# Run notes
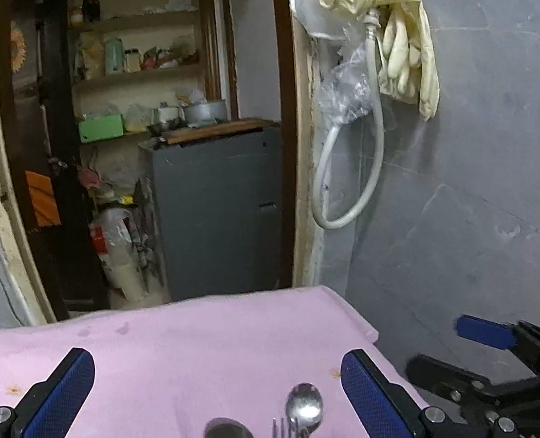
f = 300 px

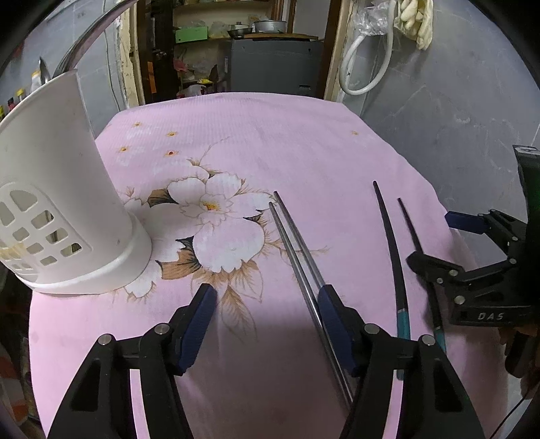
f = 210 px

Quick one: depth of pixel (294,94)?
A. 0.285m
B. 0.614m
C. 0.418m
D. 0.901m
D. 0.901m

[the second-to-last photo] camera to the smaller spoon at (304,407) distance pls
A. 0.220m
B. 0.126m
A. 0.220m

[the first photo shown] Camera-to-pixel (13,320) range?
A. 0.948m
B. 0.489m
B. 0.489m

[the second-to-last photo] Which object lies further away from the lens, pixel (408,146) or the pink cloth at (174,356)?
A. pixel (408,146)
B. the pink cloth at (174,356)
A. pixel (408,146)

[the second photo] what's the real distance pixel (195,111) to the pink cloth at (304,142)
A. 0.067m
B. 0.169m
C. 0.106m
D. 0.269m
B. 0.169m

